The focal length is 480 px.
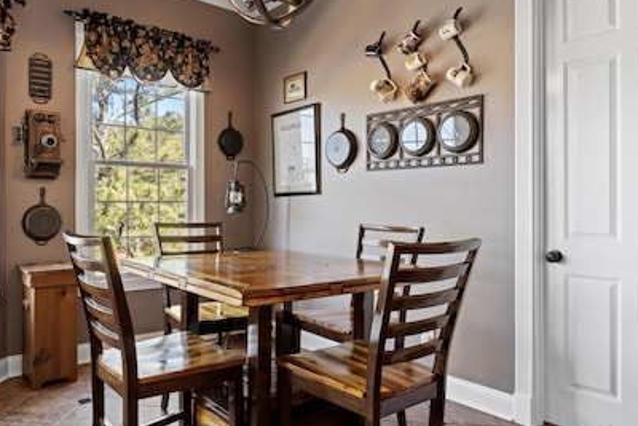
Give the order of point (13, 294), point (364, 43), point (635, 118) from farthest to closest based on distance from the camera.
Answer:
point (364, 43) → point (13, 294) → point (635, 118)

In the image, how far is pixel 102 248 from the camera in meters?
1.44

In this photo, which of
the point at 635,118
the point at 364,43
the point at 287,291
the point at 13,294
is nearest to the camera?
the point at 287,291

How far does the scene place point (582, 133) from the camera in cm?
260

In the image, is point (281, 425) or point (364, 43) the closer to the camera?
point (281, 425)

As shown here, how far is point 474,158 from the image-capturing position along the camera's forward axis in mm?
2897

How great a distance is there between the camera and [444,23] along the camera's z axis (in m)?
3.03

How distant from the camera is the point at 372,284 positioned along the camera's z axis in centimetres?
183

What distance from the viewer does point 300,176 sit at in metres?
4.00

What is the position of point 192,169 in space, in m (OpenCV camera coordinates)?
(-1.10, -0.37, 4.01)

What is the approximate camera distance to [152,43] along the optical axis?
3575 millimetres

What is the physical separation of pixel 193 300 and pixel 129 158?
173 cm

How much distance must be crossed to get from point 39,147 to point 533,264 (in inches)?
121

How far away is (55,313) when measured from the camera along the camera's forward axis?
288 cm

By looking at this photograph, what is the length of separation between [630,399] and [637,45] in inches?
65.6

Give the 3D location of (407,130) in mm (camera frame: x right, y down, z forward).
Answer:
(555, -536, 3193)

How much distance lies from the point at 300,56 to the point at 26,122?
7.08 ft

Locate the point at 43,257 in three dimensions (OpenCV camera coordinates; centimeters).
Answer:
(-192, 31, 313)

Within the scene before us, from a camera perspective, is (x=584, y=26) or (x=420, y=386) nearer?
(x=420, y=386)

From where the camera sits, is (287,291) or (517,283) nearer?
(287,291)

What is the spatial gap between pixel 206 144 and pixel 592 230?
285cm

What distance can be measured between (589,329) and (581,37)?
147 centimetres

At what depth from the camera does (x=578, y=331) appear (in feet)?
8.58
